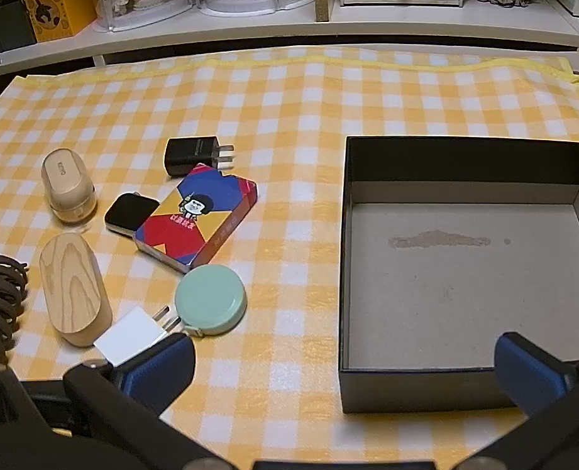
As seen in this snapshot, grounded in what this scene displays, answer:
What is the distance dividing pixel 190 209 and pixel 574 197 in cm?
30.7

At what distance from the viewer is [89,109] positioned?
477 mm

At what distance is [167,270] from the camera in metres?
0.342

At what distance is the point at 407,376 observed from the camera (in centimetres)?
20.8

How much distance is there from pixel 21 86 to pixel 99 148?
209 mm

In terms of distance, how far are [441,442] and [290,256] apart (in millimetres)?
167

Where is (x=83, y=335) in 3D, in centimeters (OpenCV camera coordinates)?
(-14.2, 6.8, 29.4)

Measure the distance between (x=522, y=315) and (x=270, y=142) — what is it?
25.5 centimetres

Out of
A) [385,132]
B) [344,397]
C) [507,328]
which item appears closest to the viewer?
[344,397]

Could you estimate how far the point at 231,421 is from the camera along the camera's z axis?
26.8 cm

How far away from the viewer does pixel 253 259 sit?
1.119 feet

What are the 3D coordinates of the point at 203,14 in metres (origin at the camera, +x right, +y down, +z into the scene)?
(-0.133, -0.317, 0.623)

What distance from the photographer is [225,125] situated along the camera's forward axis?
43.3cm

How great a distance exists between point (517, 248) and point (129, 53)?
577 millimetres

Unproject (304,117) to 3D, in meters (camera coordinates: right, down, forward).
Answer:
(0.013, -0.107, 0.421)

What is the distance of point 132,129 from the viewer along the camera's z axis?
44.7cm

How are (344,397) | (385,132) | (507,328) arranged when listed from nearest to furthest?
(344,397)
(507,328)
(385,132)

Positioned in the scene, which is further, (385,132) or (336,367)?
(385,132)

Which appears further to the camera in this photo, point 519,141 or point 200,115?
point 200,115

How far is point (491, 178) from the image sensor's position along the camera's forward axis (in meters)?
0.323

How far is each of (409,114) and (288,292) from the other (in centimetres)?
21.4

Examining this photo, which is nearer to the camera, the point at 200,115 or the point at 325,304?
the point at 325,304

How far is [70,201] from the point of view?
0.357 meters
